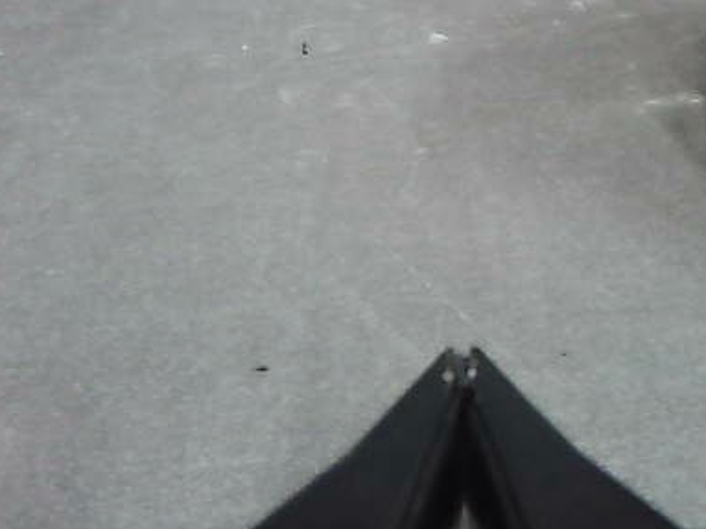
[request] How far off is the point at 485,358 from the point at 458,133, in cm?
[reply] 15.0 centimeters.
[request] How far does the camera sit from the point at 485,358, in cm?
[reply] 28.0 centimeters.
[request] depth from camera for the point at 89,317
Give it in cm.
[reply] 31.3 centimeters.
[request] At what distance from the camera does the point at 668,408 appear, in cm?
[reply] 26.0 centimeters.
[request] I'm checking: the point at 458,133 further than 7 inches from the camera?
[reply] Yes.
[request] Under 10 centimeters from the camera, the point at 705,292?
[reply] No.
